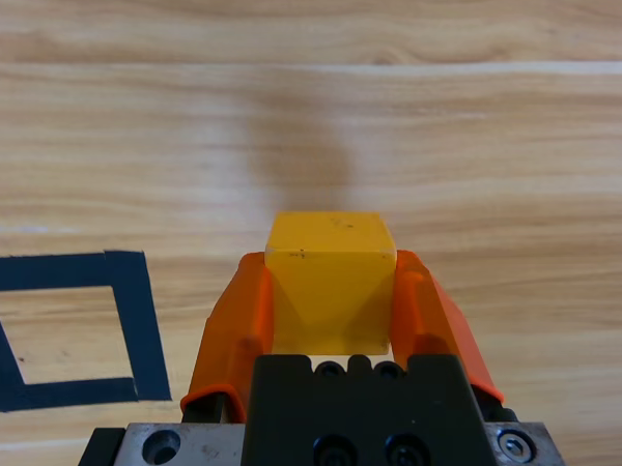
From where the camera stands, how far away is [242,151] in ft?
0.63

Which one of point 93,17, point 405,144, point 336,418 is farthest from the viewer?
point 405,144

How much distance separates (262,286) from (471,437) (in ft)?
0.24

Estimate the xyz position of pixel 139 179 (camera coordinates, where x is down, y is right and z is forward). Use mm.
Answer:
(-25, -81, 192)

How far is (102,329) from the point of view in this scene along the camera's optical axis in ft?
0.73

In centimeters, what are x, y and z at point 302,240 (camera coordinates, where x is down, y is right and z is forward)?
(0.3, -0.3, 13.7)

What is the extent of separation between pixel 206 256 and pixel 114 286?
52 mm

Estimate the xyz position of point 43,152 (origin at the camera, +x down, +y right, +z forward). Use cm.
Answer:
(-3.6, -12.1, 18.3)

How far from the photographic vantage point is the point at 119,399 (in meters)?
0.24

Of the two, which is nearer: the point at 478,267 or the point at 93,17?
the point at 93,17

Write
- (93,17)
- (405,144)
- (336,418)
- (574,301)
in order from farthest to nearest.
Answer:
(574,301), (405,144), (93,17), (336,418)

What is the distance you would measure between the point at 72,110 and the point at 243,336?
139 millimetres

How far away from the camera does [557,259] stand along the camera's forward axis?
9.05 inches

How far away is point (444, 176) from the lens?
20.4 cm

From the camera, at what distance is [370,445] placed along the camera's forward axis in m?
0.07

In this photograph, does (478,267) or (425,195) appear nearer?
(425,195)

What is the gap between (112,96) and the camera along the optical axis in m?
0.18

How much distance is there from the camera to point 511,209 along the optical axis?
0.21 meters

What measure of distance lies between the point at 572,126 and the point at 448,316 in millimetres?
149

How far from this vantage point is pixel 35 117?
17.7 cm

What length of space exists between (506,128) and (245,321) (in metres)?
0.16

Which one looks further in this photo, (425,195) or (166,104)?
(425,195)

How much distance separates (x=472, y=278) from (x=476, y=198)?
48mm
